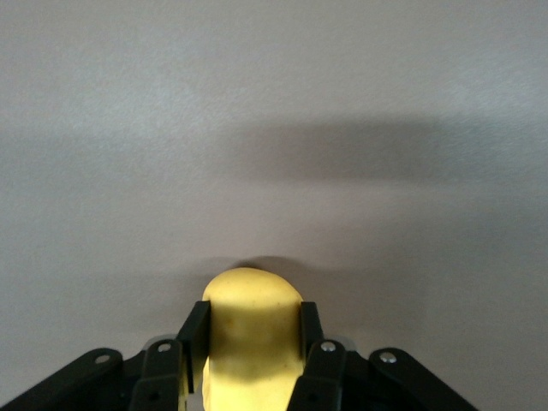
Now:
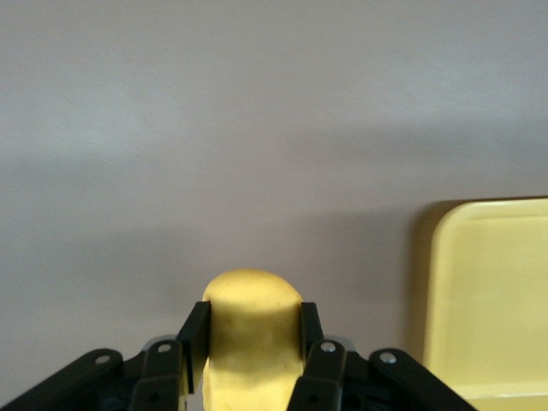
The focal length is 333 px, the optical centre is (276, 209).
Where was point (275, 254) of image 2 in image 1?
out of view
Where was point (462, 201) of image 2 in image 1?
out of view
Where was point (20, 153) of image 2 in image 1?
[193, 100]
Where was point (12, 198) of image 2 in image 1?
[166, 187]
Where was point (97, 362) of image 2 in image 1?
on the gripper
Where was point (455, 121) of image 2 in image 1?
out of view
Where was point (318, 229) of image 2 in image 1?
out of view
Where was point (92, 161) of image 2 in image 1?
[335, 121]
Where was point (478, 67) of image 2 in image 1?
out of view
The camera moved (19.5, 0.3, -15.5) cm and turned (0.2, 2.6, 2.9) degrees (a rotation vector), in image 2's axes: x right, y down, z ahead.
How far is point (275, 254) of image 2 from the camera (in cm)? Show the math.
Same point in image 1: out of view, so can't triangulate
Estimated depth ≈ 33.5 cm
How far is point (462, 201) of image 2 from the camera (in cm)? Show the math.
Same point in image 1: out of view, so can't triangulate
Estimated depth ≈ 32.3 cm
